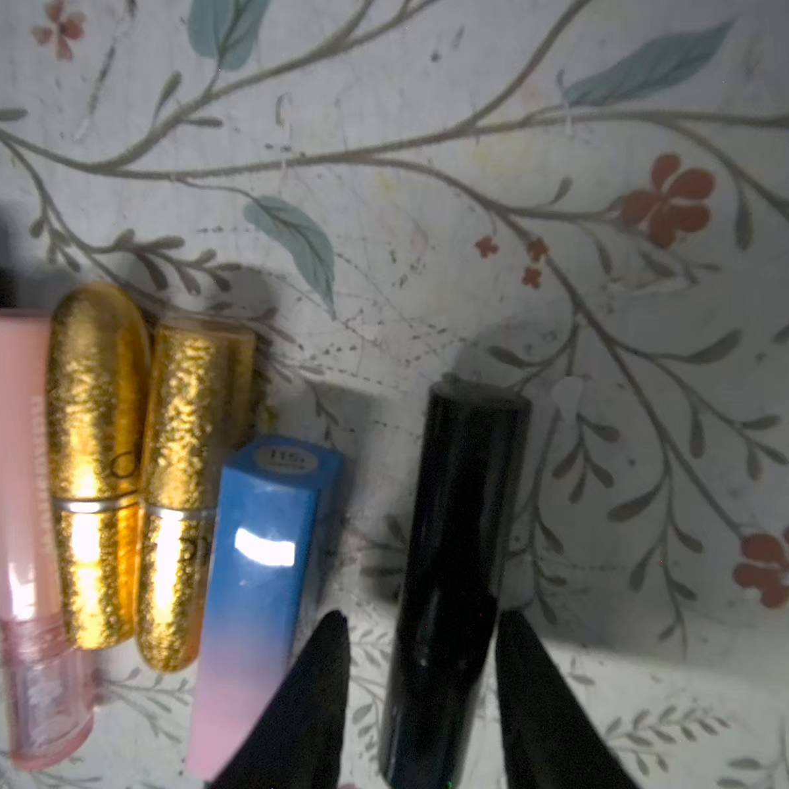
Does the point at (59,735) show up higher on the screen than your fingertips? No
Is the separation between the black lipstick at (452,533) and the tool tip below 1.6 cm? No
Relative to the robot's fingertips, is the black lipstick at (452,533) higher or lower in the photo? Higher
